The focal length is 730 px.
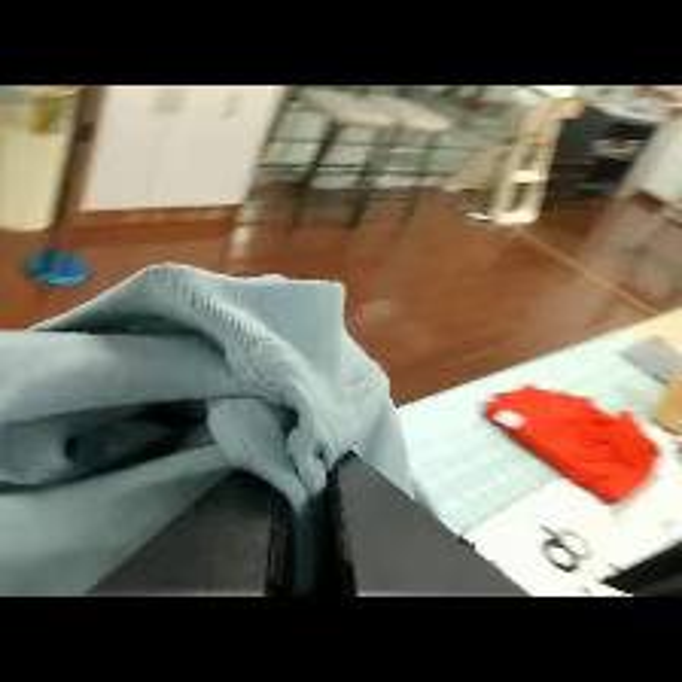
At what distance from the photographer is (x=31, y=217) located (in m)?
2.51

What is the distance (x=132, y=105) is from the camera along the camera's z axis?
2567 mm

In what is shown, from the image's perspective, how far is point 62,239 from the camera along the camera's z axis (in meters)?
2.50

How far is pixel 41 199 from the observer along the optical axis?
8.152 ft

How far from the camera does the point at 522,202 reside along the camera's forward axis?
4.45 metres
